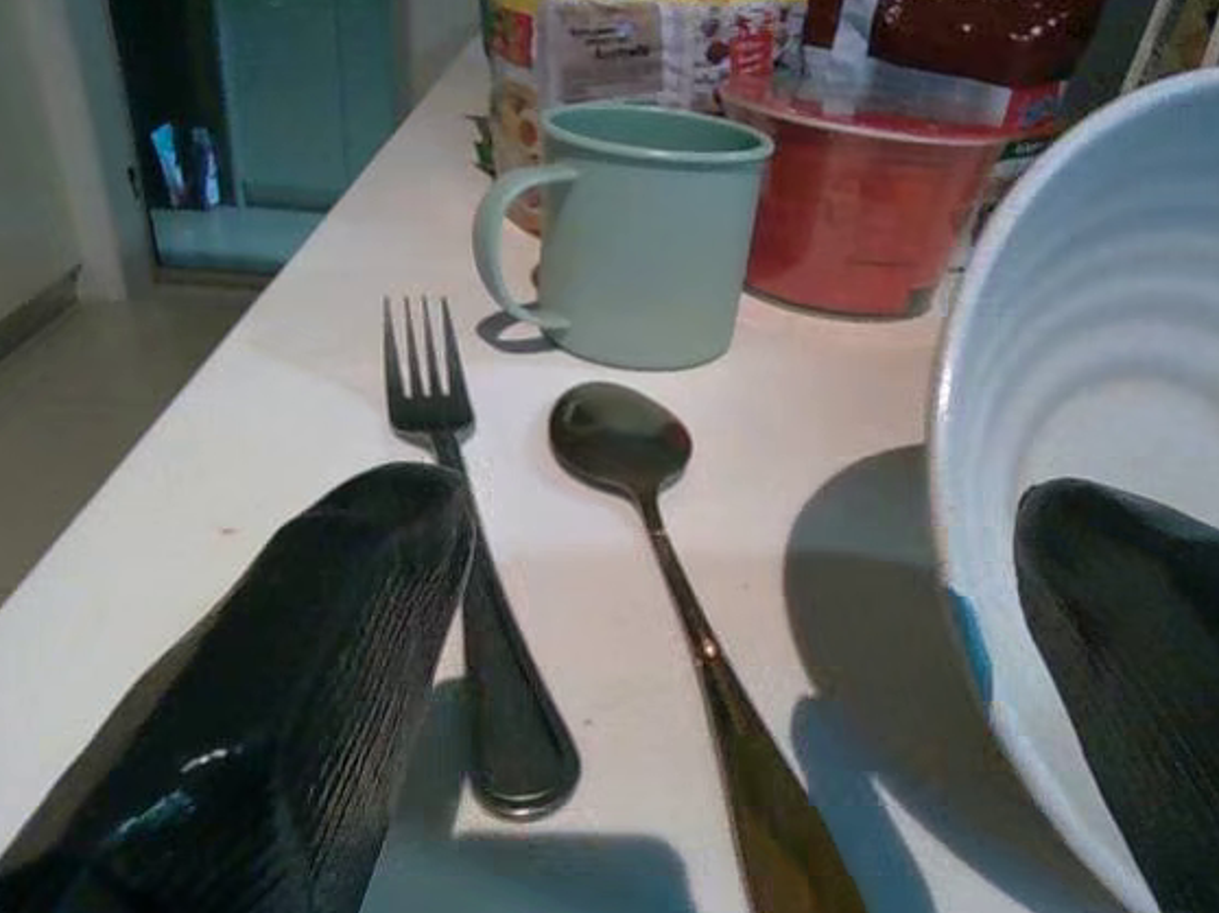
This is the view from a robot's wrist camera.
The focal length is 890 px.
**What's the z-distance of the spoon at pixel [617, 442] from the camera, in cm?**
27.3 cm.

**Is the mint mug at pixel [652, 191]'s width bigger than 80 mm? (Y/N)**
Y.

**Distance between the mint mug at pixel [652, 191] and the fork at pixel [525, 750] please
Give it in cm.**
18.5 cm.

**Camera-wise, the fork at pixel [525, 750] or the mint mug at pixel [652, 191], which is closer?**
The fork.

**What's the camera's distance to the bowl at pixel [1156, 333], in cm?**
19.6 cm.

